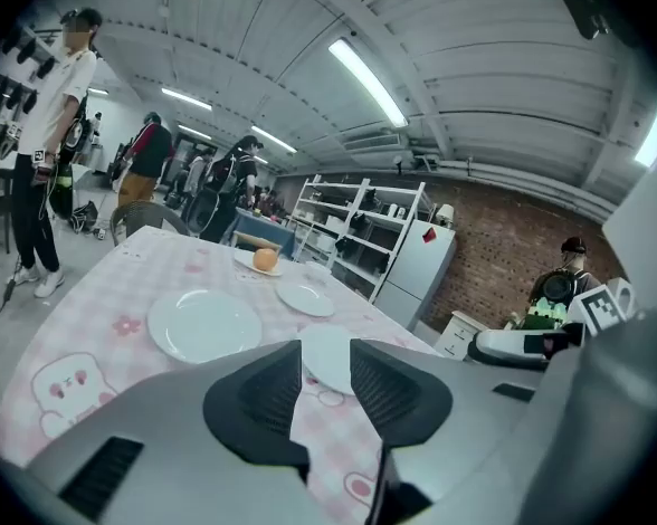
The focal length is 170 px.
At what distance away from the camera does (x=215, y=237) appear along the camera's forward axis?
155.3cm

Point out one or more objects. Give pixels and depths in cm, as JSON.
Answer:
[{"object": "orange bun", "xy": [265, 259], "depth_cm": 45.8}]

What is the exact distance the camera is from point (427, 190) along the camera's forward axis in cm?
249.0

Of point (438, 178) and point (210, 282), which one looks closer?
point (210, 282)

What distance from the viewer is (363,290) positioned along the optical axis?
285.3 cm

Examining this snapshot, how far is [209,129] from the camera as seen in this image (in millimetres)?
3863

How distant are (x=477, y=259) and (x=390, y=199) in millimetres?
1592

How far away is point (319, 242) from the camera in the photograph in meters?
2.959

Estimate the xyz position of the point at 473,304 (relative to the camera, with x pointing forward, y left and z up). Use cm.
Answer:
(182.0, -190.1, -55.6)

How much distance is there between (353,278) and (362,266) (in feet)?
0.919

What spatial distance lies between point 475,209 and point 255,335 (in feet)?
9.651

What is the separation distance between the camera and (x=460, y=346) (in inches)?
55.24

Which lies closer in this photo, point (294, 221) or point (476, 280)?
point (476, 280)

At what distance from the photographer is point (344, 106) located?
6.885 feet

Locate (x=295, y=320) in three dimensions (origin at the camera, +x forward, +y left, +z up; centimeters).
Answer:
(31.8, 6.4, -11.3)

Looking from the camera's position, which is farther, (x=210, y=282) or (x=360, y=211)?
(x=360, y=211)

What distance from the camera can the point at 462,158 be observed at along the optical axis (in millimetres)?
2051

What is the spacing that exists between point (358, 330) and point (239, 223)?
1.405 metres
